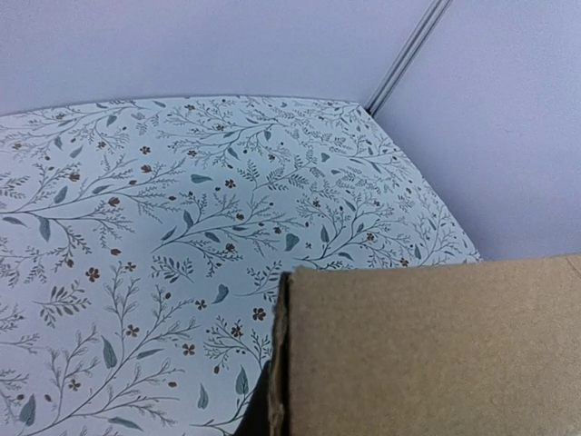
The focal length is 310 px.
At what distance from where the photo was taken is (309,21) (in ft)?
1.779

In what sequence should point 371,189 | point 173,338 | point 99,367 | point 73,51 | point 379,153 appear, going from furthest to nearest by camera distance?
point 379,153, point 371,189, point 73,51, point 173,338, point 99,367

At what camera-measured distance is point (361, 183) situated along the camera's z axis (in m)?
0.584

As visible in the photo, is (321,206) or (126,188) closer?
(126,188)

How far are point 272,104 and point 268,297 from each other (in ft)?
1.430

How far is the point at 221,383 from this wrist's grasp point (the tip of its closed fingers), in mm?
237

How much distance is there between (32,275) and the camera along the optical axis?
25.9 centimetres

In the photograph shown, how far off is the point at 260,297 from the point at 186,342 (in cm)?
10.6

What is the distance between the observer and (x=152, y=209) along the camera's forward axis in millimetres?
377

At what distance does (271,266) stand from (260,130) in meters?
0.283

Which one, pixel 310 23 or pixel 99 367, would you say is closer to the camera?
pixel 99 367

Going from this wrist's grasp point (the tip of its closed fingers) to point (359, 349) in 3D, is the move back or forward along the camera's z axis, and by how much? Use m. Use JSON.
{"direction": "back", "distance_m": 0.040}

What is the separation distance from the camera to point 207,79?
550 mm

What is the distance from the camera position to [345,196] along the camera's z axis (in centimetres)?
54.2

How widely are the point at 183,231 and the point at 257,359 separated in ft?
0.592

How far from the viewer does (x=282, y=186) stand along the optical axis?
0.495m

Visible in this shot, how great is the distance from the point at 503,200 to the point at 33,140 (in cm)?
92.3

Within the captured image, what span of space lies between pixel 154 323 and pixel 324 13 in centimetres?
61.8

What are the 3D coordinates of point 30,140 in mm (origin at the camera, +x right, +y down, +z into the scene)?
(-392, -112, 351)

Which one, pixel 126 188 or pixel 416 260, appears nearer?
pixel 126 188

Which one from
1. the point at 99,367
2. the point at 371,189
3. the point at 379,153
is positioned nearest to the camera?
the point at 99,367

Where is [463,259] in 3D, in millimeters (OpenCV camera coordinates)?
(369, 96, 575)

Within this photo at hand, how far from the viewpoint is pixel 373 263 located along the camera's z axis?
18.48 inches

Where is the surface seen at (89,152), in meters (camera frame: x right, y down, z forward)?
(-0.291, -0.090, 0.386)

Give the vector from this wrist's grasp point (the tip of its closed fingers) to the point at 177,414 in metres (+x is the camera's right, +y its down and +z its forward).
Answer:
(-0.108, 0.143, 0.153)

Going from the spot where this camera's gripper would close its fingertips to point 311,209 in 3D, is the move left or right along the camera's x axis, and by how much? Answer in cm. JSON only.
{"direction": "right", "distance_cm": 3.8}

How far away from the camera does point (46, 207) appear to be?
1.020 feet
